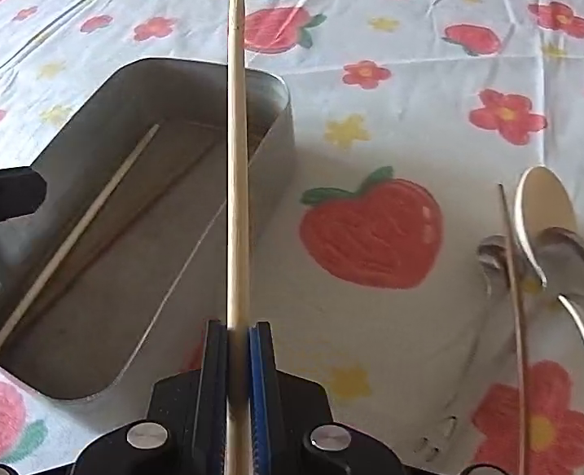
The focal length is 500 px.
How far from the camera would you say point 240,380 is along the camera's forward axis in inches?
4.44

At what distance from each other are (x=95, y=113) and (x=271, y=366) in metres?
0.241

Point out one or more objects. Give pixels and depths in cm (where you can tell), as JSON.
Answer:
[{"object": "pale wooden chopstick", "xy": [237, 155]}, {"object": "metal tray", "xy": [119, 285], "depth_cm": 26.3}, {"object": "thin dark chopstick", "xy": [516, 301], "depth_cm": 22.5}]

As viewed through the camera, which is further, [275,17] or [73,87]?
[275,17]

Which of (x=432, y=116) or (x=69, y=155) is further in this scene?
(x=432, y=116)

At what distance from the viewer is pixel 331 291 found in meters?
0.253

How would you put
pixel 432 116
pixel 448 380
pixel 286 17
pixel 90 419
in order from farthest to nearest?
pixel 286 17 > pixel 432 116 > pixel 448 380 > pixel 90 419

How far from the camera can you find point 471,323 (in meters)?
0.235

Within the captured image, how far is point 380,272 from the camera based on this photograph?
10.14 inches

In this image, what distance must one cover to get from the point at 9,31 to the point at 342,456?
0.590 meters

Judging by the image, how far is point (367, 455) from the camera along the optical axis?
0.253 ft

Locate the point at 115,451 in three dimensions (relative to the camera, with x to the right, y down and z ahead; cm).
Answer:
(-2.8, 3.6, 7.4)

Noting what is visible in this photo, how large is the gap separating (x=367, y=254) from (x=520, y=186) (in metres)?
0.089

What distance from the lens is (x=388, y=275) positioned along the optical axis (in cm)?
25.6

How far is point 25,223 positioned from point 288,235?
149mm

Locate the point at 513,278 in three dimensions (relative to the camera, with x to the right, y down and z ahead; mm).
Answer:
(112, 21, 235)

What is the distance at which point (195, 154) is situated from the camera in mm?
317

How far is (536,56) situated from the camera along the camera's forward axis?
361 mm
